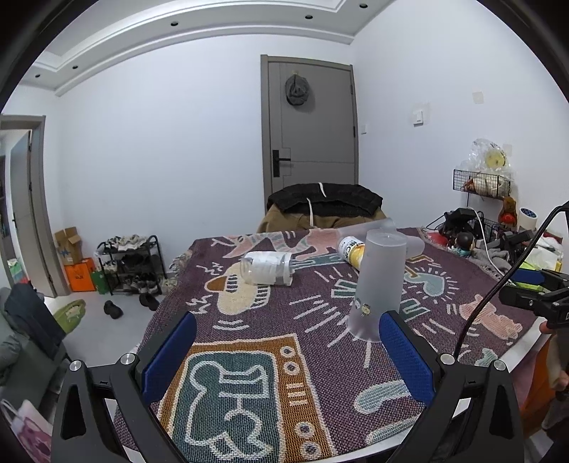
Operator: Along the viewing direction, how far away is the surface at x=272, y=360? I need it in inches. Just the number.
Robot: 10.4
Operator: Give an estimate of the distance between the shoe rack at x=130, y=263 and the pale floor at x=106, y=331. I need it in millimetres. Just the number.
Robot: 660
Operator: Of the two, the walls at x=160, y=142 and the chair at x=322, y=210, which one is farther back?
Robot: walls
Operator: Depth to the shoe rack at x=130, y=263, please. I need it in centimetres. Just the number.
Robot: 160.3
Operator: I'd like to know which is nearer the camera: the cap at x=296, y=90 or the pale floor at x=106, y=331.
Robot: pale floor
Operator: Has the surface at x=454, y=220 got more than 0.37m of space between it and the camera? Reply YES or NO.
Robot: YES.
